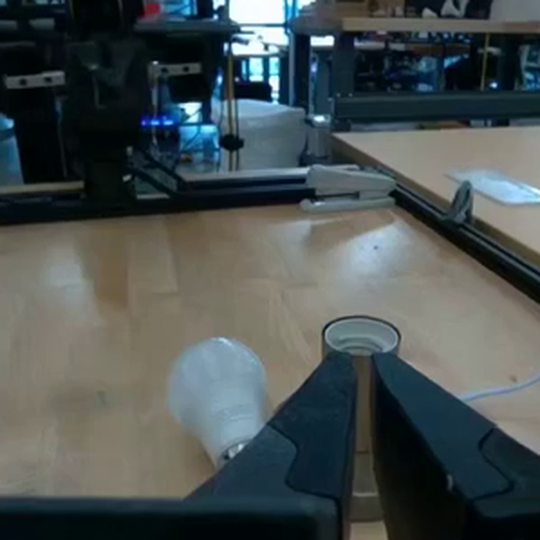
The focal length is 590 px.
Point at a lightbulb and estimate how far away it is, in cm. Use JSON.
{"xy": [217, 396], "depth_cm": 31.6}
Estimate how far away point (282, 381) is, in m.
0.400
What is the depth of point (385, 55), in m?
2.824
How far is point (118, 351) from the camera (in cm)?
43.3
